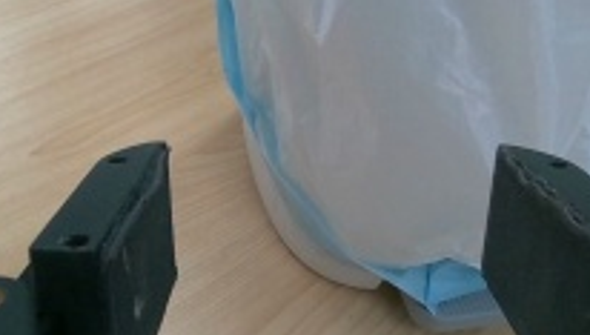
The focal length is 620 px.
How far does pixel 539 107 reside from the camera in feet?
0.563

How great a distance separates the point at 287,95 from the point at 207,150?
13.5 centimetres

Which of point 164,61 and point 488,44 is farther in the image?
point 164,61

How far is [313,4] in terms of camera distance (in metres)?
0.201

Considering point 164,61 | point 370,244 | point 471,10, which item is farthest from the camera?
point 164,61

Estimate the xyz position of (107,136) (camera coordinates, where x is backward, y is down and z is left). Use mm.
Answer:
(-356, -18, 107)

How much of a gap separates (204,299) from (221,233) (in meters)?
0.041

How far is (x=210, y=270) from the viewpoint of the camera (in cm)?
30.5

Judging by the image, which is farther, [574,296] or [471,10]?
[471,10]

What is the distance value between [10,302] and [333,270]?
238mm

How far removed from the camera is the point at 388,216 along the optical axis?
9.00 inches

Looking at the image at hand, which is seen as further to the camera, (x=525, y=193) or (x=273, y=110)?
(x=273, y=110)

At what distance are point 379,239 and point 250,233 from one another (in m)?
0.099

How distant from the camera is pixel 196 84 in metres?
0.401

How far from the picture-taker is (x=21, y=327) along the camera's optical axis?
0.069 m

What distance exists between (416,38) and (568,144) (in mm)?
54

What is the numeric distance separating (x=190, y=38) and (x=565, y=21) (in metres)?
0.311

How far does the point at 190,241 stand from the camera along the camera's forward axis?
315 mm

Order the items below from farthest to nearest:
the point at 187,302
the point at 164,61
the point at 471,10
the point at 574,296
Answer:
the point at 164,61, the point at 187,302, the point at 471,10, the point at 574,296

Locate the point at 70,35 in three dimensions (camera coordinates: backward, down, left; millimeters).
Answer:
(-414, -87, 149)

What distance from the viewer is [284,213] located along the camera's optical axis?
0.307 metres

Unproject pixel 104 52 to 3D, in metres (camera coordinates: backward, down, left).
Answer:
(-0.408, -0.074, 0.124)

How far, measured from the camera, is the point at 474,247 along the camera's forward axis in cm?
23.7
